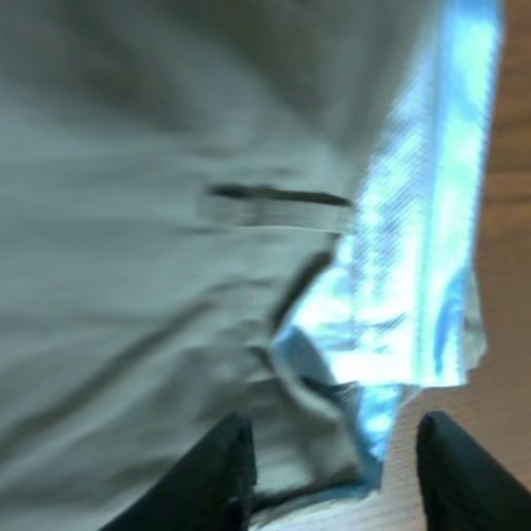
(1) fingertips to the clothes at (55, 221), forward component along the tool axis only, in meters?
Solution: Estimated 0.10 m.
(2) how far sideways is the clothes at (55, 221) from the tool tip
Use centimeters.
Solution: About 10 cm left.
